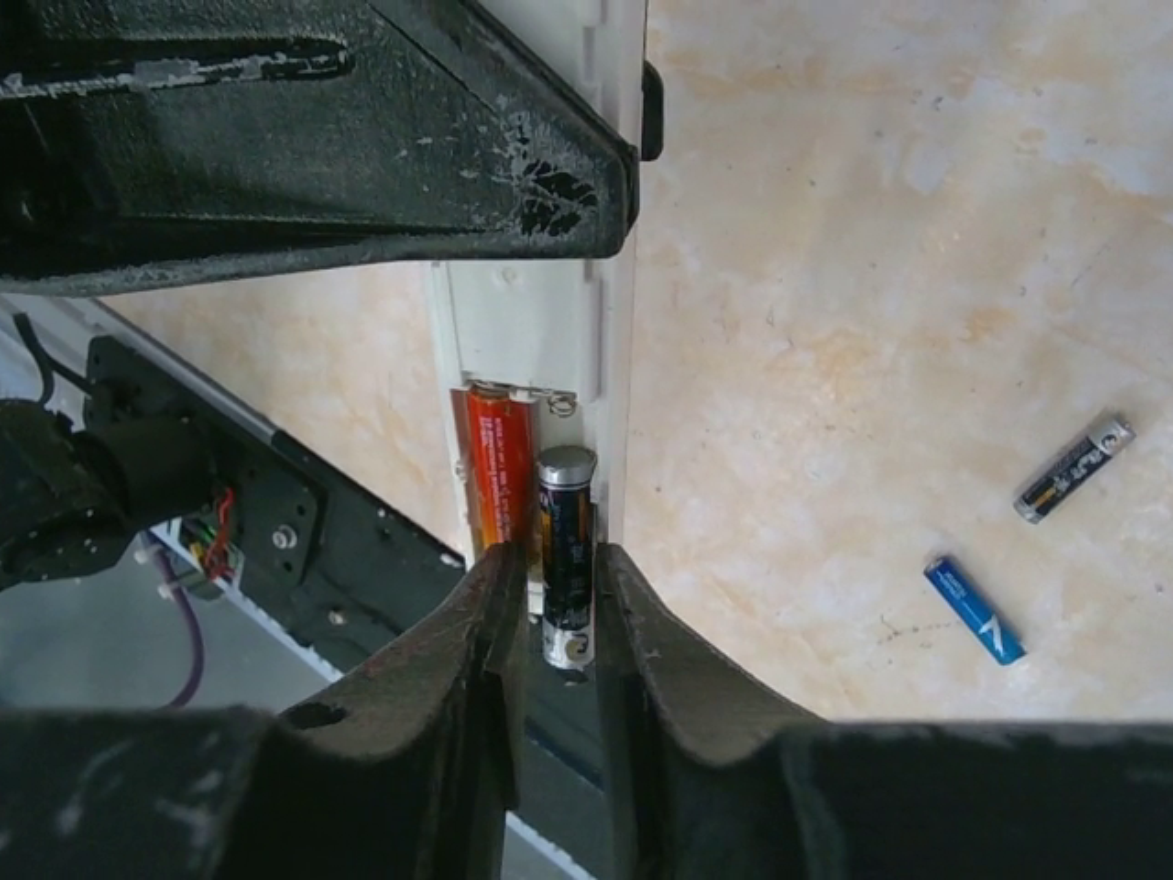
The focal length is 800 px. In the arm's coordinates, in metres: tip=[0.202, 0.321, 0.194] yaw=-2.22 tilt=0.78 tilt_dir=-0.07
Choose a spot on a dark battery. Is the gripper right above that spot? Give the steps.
Dark battery: at (1098, 444)
Spot straight below the gripper: (787, 400)
Error right in the picture ≈ 0.102 m
Error up in the picture ≈ -0.003 m
Picture right, in the arm's axes = (cos(yaw), sin(yaw)) = (cos(-2.22), sin(-2.22)) = (-0.605, -0.797)
Picture up, in the arm's axes = (-sin(yaw), cos(yaw)) = (0.797, -0.605)
Move = error right × picture right + error up × picture up = 0.102 × (-0.605, -0.797) + (-0.003) × (0.797, -0.605) = (-0.064, -0.079) m
New position = tip + move = (0.202, 0.321) + (-0.064, -0.079) = (0.138, 0.242) m
Length of the move = √((-0.064)² + (-0.079)²) = 0.102 m
Lined up (within 0.02 m)? 0.102 ≥ 0.02, so no
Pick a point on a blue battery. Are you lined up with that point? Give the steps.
Blue battery: at (946, 578)
Spot straight below the gripper: (787, 400)
Error right in the picture ≈ 0.062 m
Error up in the picture ≈ -0.058 m
Picture right, in the arm's axes = (cos(yaw), sin(yaw)) = (cos(-2.22), sin(-2.22)) = (-0.605, -0.797)
Picture up, in the arm's axes = (-sin(yaw), cos(yaw)) = (0.797, -0.605)
Move = error right × picture right + error up × picture up = 0.062 × (-0.605, -0.797) + (-0.058) × (0.797, -0.605) = (-0.084, -0.014) m
New position = tip + move = (0.202, 0.321) + (-0.084, -0.014) = (0.118, 0.307) m
Length of the move = √((-0.084)² + (-0.014)²) = 0.085 m
Lined up (within 0.02 m)? 0.085 ≥ 0.02, so no
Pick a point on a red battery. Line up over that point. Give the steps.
Red battery: at (499, 417)
Spot straight below the gripper: (787, 400)
Error right in the picture ≈ -0.001 m
Error up in the picture ≈ 0.029 m (as if seen from straight overhead; perspective puts the point's pixel below the landing spot)
Picture right, in the arm's axes = (cos(yaw), sin(yaw)) = (cos(-2.22), sin(-2.22)) = (-0.605, -0.797)
Picture up, in the arm's axes = (-sin(yaw), cos(yaw)) = (0.797, -0.605)
Move = error right × picture right + error up × picture up = -0.001 × (-0.605, -0.797) + 0.029 × (0.797, -0.605) = (0.024, -0.017) m
New position = tip + move = (0.202, 0.321) + (0.024, -0.017) = (0.226, 0.304) m
Length of the move = √(0.024² + (-0.017)²) = 0.029 m
Already lined up (within 0.02 m)? 0.029 ≥ 0.02, so no
